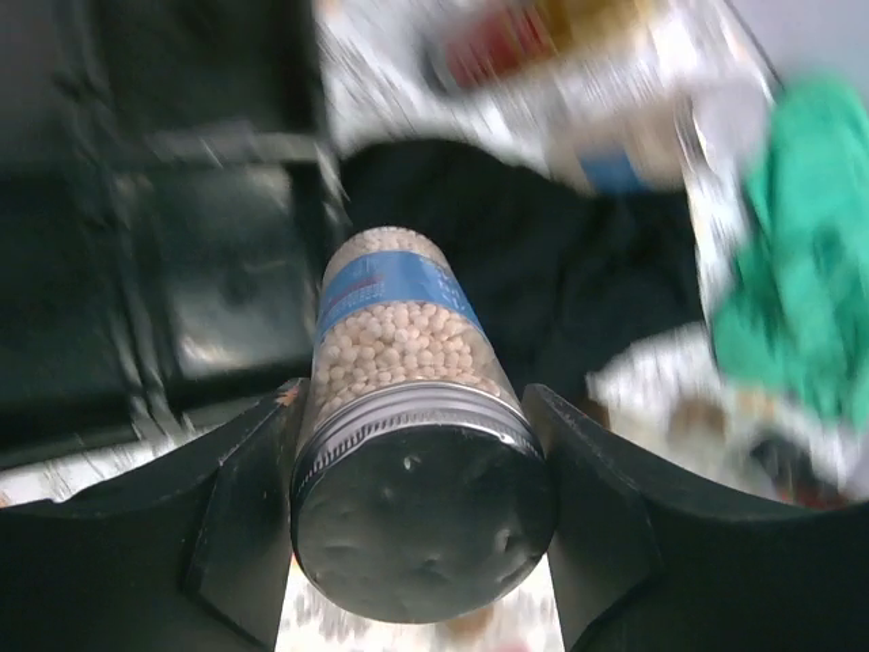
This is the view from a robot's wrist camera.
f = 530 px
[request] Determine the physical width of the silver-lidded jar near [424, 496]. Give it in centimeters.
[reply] approximately 5 centimeters
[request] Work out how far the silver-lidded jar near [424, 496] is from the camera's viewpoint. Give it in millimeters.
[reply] approximately 104 millimeters
